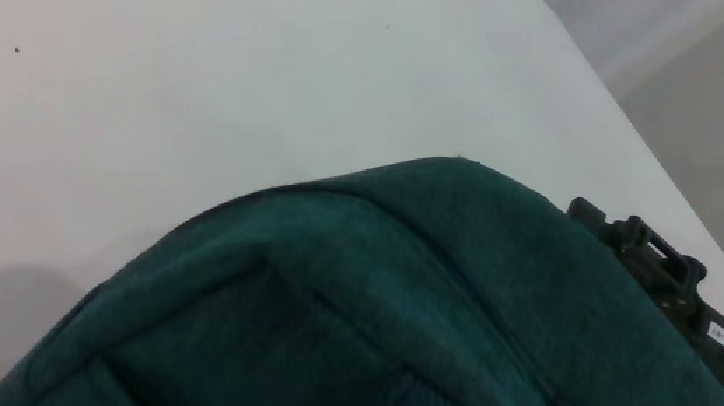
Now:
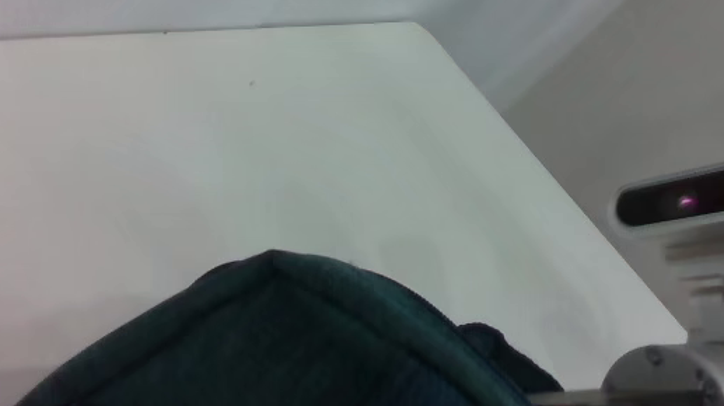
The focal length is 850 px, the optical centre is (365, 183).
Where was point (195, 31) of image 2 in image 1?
out of view
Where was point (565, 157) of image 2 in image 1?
[661, 163]
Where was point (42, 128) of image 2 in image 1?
[207, 35]
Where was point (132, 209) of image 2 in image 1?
[277, 118]
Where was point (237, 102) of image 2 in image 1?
[371, 43]
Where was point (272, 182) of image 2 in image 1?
[397, 119]
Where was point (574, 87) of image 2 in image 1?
[680, 93]
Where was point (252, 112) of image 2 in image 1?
[384, 54]
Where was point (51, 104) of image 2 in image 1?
[215, 16]
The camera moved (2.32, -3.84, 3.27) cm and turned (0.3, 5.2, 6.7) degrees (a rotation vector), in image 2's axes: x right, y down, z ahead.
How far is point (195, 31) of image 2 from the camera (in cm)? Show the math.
In image 1: out of view, so can't triangulate
Depth by eye ≈ 57.1 cm
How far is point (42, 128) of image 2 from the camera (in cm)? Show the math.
In image 1: (207, 35)
Lens distortion: small
Without the rotation = (207, 35) rotated by (-0.3, -5.2, -6.7) degrees = (109, 61)
Disparity in x = 109 − 42 = 67 px
Pixels from centre = 109 − 365 = -256 px
Depth = (focal length × move right − pixels from centre × move ahead) / disparity = (850 × 2.32 − (-256) × 3.27) / 67 = (1972 − (-837.12)) / 67 = 2809.12 / 67 = 41.9 cm
